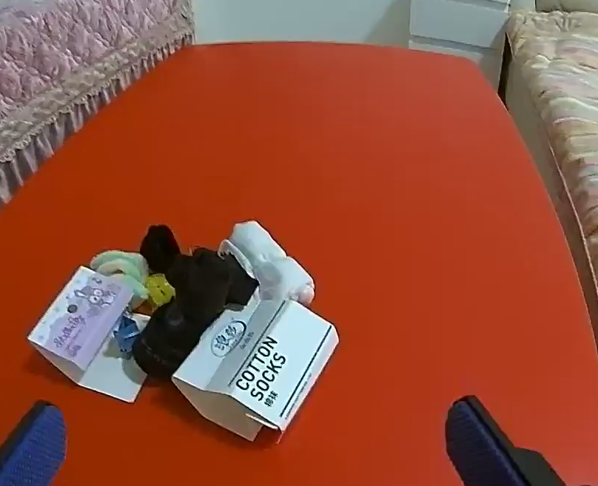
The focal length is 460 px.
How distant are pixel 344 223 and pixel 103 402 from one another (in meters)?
0.220

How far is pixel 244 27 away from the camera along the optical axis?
196.8 centimetres

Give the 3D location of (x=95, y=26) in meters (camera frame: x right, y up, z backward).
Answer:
(-0.262, 0.296, -0.516)

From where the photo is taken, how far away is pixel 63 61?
48.0cm

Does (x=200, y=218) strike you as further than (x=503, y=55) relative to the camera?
No

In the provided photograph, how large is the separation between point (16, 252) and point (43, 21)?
298 millimetres

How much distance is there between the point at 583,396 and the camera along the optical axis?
0.233 meters

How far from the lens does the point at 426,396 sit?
24.1 cm

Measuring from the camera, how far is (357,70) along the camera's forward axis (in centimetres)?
62.6

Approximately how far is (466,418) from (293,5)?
81.05 inches

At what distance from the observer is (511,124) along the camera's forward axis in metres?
0.498

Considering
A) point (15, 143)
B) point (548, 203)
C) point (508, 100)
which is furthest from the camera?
point (508, 100)

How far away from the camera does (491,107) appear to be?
53.5cm

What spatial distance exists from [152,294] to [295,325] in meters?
0.110

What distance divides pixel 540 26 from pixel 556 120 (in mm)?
712

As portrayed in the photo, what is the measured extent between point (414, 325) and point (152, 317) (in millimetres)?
160

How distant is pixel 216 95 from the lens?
56.7 cm

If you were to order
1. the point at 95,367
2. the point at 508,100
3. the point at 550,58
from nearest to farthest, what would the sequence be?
the point at 95,367 → the point at 550,58 → the point at 508,100

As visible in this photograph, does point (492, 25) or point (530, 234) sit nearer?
point (530, 234)

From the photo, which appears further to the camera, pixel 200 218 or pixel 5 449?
pixel 200 218

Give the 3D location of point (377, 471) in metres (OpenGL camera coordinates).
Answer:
(0.042, -0.114, -0.208)

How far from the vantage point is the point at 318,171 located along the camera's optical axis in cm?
41.7

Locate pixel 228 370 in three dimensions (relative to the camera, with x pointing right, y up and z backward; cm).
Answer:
(-3.4, -6.2, -21.4)
